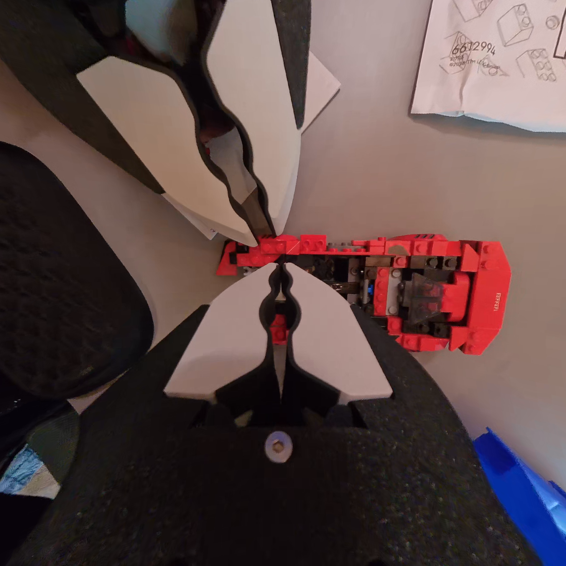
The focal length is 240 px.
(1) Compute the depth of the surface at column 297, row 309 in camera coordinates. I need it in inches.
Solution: About 3.7 inches
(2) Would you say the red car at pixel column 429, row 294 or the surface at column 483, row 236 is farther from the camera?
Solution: The surface at column 483, row 236
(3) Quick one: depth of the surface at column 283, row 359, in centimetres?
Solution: About 18.5 centimetres
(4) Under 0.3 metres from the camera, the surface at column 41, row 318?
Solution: Yep
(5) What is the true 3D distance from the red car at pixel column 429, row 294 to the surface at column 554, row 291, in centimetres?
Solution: About 10.5 centimetres
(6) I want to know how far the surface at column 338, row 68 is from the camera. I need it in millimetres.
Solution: About 143 millimetres
